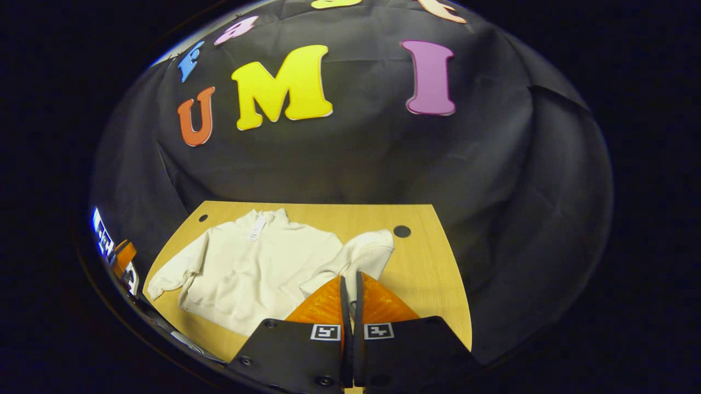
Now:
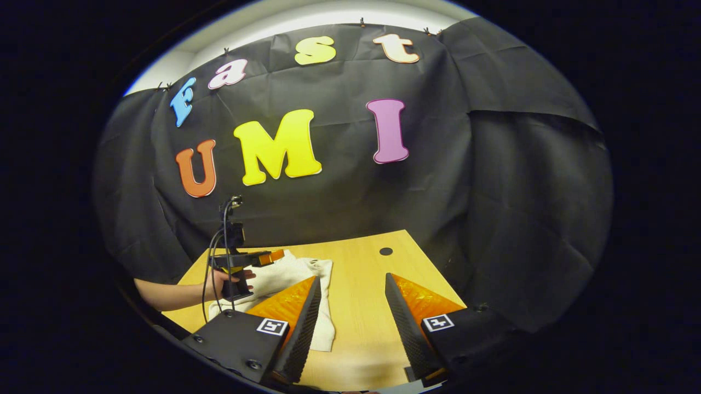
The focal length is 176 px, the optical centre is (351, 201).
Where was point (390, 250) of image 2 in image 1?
[406, 229]
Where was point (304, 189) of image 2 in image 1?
[309, 135]
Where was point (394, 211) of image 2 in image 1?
[424, 179]
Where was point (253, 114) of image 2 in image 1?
[255, 55]
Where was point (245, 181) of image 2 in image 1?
[239, 126]
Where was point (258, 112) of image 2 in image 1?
[261, 53]
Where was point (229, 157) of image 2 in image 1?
[226, 102]
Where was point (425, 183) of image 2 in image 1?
[469, 151]
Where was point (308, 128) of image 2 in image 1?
[319, 63]
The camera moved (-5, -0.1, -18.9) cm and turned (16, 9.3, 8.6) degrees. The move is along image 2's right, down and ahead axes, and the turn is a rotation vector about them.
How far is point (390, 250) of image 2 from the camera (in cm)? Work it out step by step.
Match in image 1: (406, 229)
Lens distortion: too large to triangulate
Depth by eye: about 67.5 cm
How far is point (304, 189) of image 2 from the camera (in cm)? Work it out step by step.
Match in image 1: (309, 135)
Lens distortion: too large to triangulate
Depth by eye: about 71.8 cm
